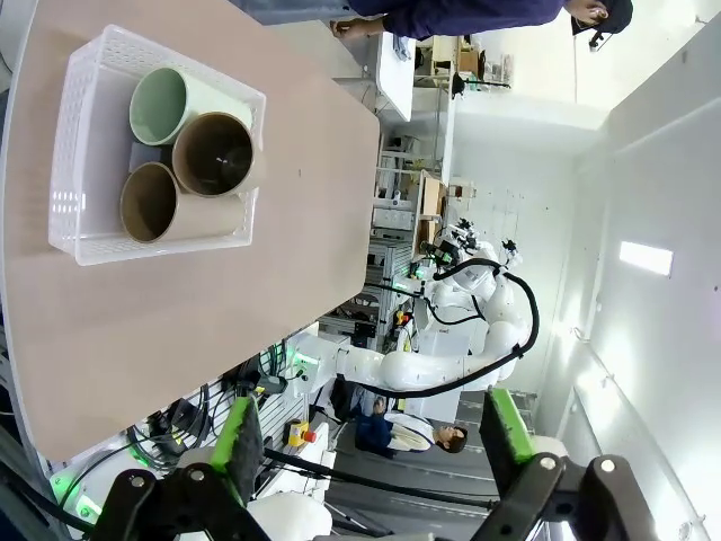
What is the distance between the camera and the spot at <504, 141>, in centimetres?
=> I'd estimate 465.6 centimetres.
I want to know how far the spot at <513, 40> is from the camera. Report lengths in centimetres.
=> The depth is 420.7 centimetres.
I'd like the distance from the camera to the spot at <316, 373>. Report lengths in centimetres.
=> 123.1 centimetres, roughly.
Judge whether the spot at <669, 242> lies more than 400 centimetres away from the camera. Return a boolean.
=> False
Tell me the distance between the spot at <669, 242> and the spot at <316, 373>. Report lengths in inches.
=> It's about 94.4 inches.
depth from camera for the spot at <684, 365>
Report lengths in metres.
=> About 1.773 metres.
